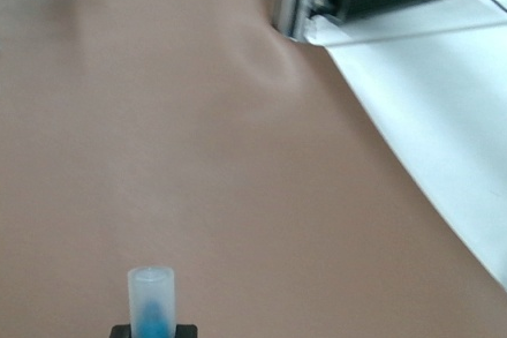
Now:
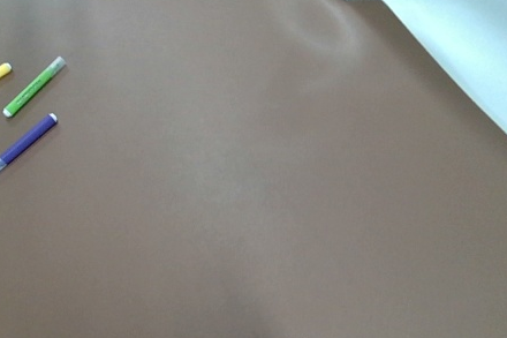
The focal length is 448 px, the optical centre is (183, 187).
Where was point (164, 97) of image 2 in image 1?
[96, 100]
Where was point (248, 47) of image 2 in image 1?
[192, 68]
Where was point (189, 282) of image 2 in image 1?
[86, 297]
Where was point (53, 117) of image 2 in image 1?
out of view
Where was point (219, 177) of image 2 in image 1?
[139, 190]
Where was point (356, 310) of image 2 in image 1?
out of view
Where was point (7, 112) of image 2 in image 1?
out of view
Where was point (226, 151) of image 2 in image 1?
[151, 165]
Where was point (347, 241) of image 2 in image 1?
[261, 276]
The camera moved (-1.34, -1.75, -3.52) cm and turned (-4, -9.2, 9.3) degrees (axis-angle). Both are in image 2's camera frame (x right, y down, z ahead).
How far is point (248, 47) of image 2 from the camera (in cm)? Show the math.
In image 1: (192, 68)
Lens distortion: small
Corrected for the turn = (192, 68) rotated by (4, 9.2, -9.3) degrees = (243, 26)
Shift in y = 26 - 47 = -21 px
Pixels from centre = 26 - 187 = -161 px
Depth = (focal length * move down - pixels from centre * move ahead) / shift = (448 * (-1.75) - (-161) * (-3.52)) / (-21) = (-784 - 566.72) / (-21) = -1350.72 / (-21) = 64.3 cm
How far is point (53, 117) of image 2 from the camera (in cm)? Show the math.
In image 1: out of view, so can't triangulate
Depth: about 63.7 cm
